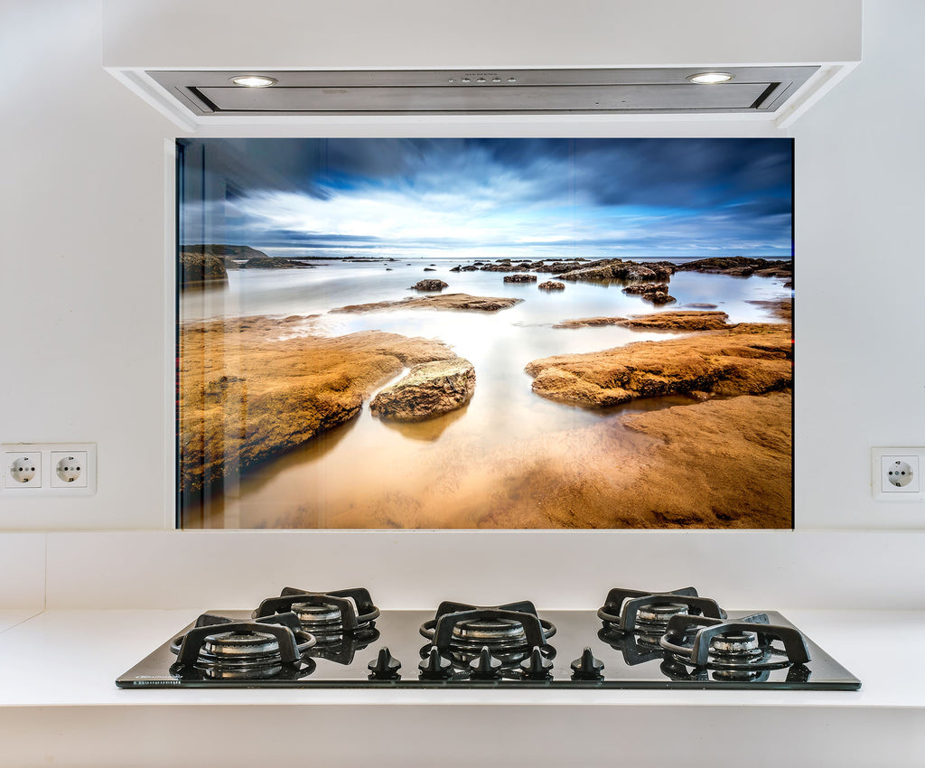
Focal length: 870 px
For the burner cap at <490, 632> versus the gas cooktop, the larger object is the gas cooktop.
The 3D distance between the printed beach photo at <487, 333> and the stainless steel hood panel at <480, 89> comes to 0.38 metres.
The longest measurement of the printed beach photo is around 0.96 metres.
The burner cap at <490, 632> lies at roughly 1.11 metres from the camera.
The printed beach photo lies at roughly 1.37 metres from the camera.
